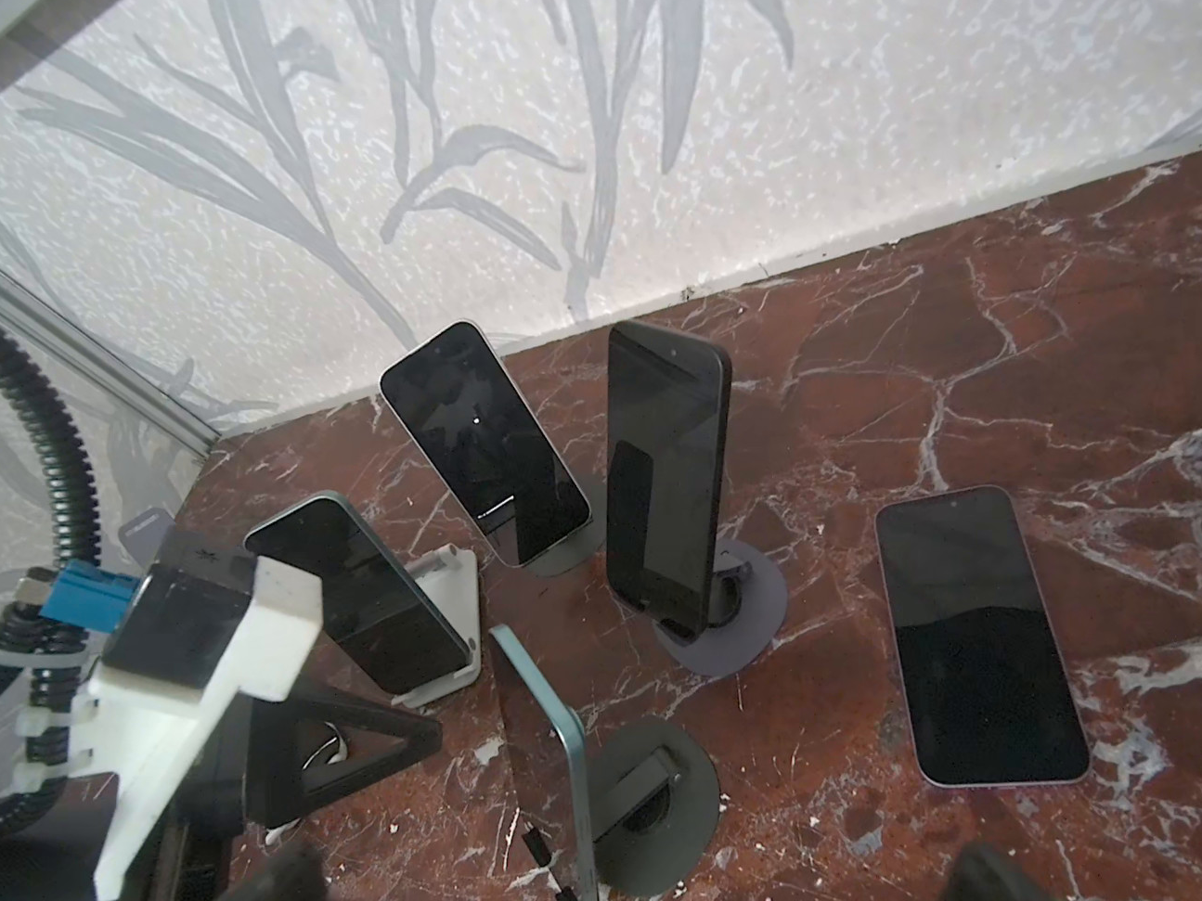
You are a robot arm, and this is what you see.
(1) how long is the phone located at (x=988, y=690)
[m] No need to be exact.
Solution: approximately 0.14m
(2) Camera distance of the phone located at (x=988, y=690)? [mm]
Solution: approximately 301mm
